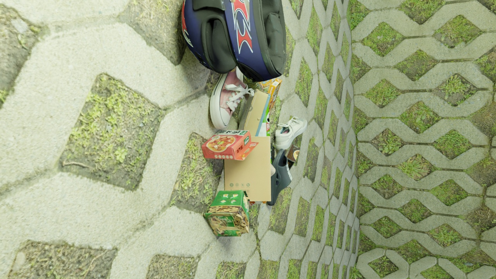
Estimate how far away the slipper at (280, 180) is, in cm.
138.2
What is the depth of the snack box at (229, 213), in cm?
107.5
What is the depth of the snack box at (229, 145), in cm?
102.9
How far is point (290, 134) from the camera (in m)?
1.49
